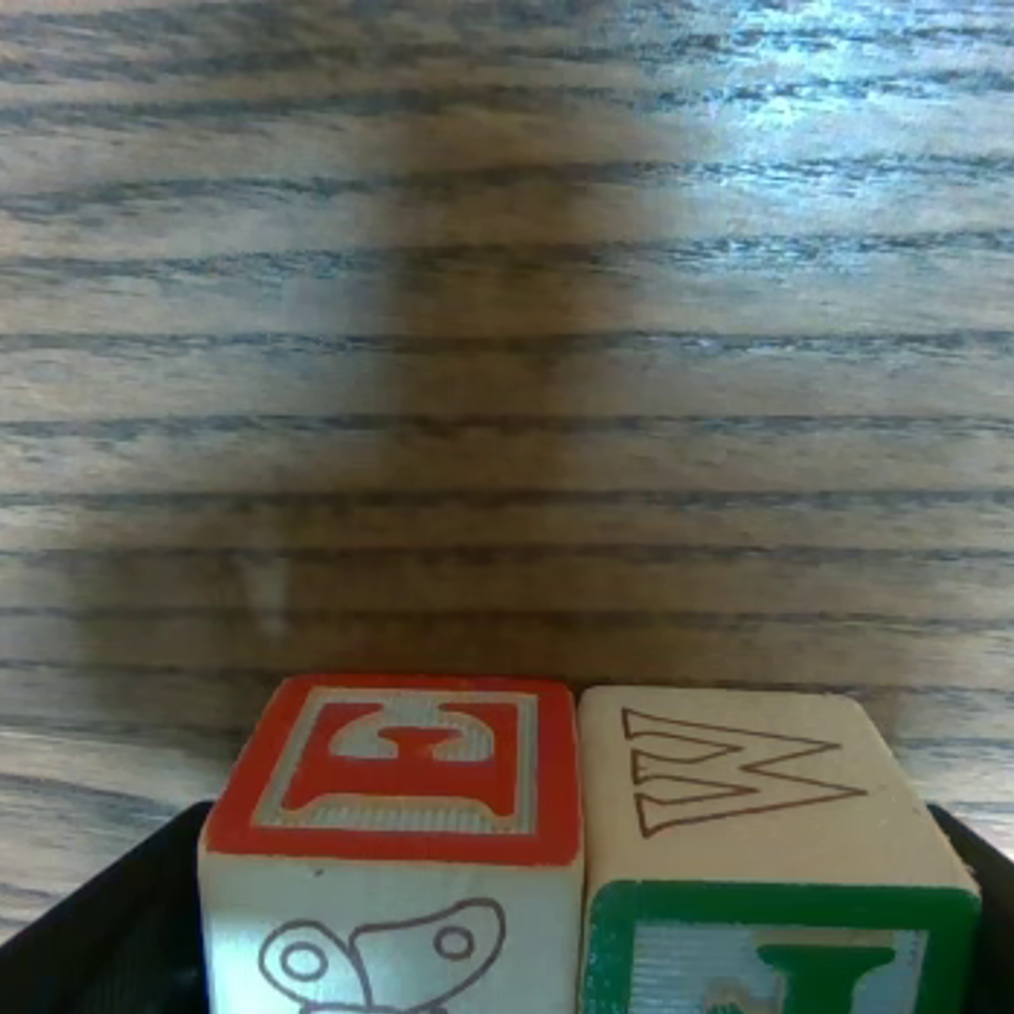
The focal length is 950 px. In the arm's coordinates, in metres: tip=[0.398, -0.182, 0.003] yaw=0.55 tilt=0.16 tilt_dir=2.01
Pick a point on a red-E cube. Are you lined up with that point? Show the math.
Red-E cube: pixel (396, 844)
Going straight down, the gripper lands at: (534, 858)
Gap right in the image ≈ -0.011 m
Gap up in the image ≈ 0.014 m
Image right, in the arm's axes = (cos(yaw), sin(yaw)) = (cos(0.55), sin(0.55)) = (0.853, 0.523)
Image up, in the arm's axes = (-sin(yaw), cos(yaw)) = (-0.523, 0.853)
Move = gap right × image right + gap up × image up = -0.011 × (0.853, 0.523) + 0.014 × (-0.523, 0.853) = (-0.017, 0.006) m
New position = tip + move = (0.398, -0.182) + (-0.017, 0.006) = (0.381, -0.176) m
Distance to move = √((-0.017)² + 0.006²) = 0.018 m
Lined up (within 0.02 m)? 0.018 < 0.02, so yes
